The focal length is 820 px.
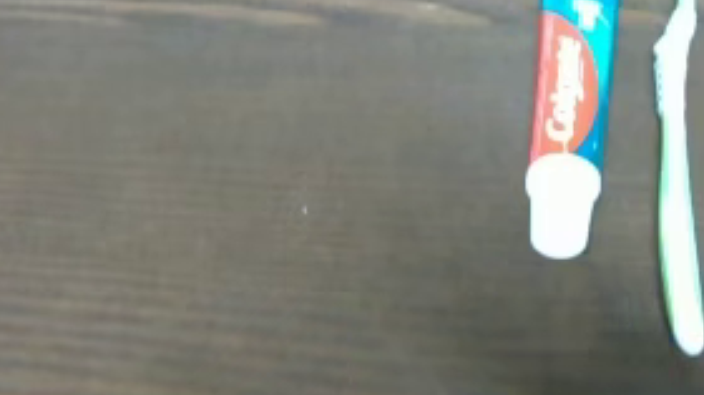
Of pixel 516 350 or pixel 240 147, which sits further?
pixel 240 147

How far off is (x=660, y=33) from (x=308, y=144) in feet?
0.422

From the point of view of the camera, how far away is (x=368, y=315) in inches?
9.15

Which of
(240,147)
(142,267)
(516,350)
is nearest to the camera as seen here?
(516,350)

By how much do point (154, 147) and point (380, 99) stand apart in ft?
0.250

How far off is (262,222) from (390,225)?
0.040 metres

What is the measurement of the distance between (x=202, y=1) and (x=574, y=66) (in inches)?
6.06

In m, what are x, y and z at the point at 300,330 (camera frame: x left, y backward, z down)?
(0.014, -0.234, 0.038)

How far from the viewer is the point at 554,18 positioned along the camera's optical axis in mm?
271

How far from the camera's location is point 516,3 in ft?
0.992

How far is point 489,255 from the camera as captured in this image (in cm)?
23.7

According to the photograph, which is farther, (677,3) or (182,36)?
(182,36)

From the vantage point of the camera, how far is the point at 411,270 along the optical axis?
23.9 centimetres

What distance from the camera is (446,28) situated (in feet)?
0.988

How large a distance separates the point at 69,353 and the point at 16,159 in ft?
0.273

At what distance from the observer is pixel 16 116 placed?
0.312 m

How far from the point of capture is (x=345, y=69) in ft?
0.975

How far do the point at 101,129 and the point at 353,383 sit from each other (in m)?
0.136

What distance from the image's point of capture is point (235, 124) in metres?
0.290

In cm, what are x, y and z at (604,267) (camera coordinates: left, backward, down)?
(-7.2, -22.6, 2.0)

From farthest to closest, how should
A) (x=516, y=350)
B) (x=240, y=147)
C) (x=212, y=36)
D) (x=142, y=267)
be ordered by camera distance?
1. (x=212, y=36)
2. (x=240, y=147)
3. (x=142, y=267)
4. (x=516, y=350)

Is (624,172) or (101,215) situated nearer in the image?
(624,172)

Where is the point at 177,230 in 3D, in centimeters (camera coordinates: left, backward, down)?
(5.2, -26.6, 1.1)
